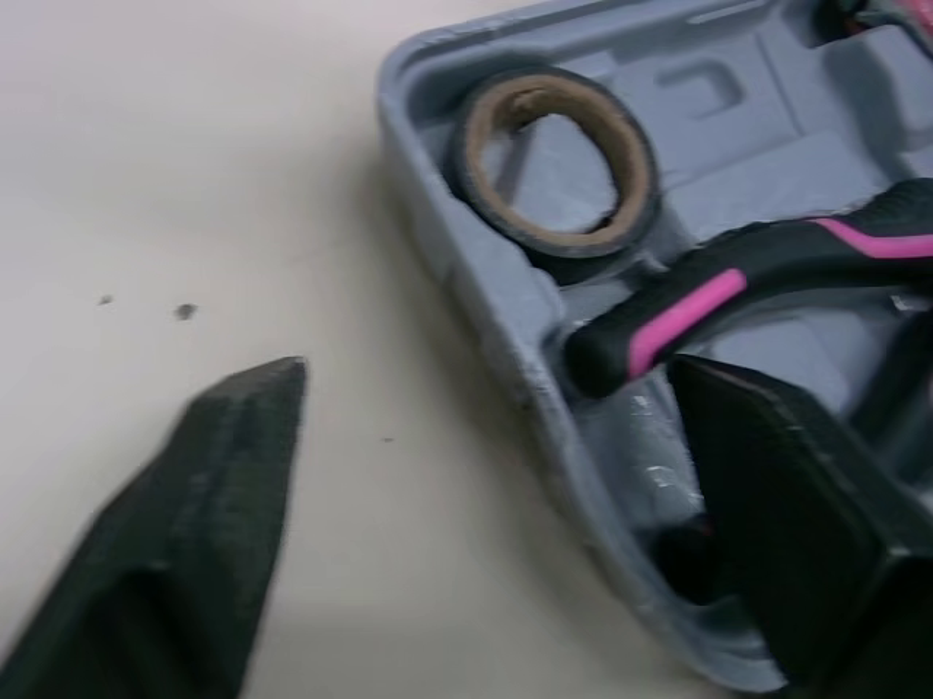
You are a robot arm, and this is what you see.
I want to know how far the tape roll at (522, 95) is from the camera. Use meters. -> 0.114 m
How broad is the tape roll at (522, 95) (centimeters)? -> 4.3 cm
